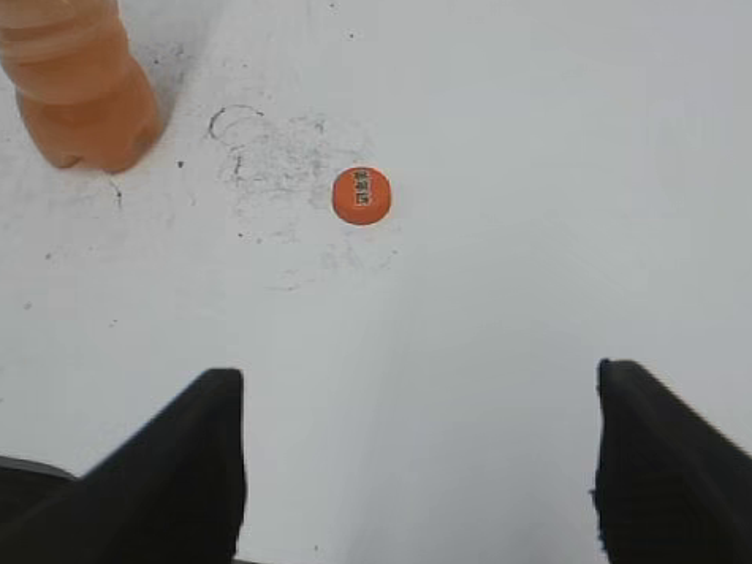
- gripper tip distance to the bottle: 0.275 meters
